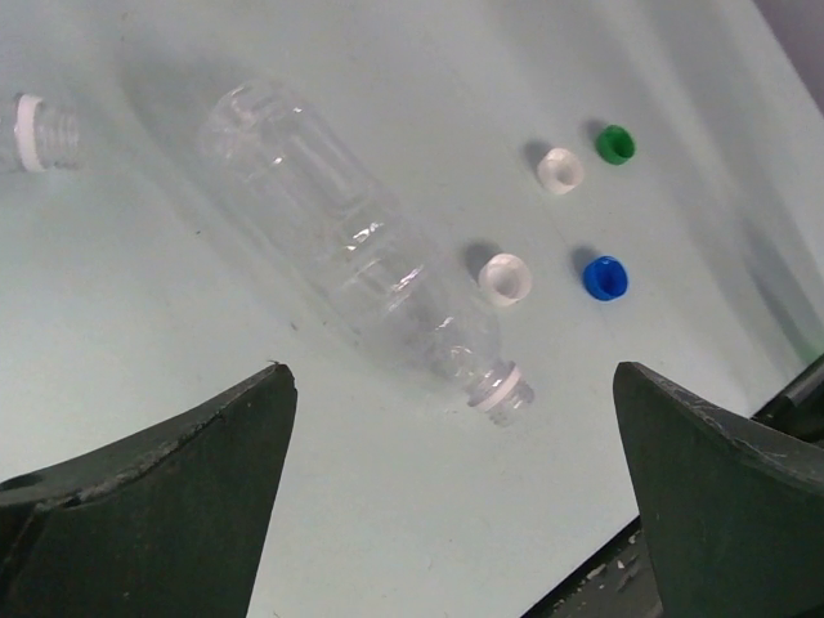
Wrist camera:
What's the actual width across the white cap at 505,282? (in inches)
1.3 in
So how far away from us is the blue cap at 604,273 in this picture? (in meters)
0.391 m
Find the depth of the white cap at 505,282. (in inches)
13.8 in
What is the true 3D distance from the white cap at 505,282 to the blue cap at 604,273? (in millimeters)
84 mm
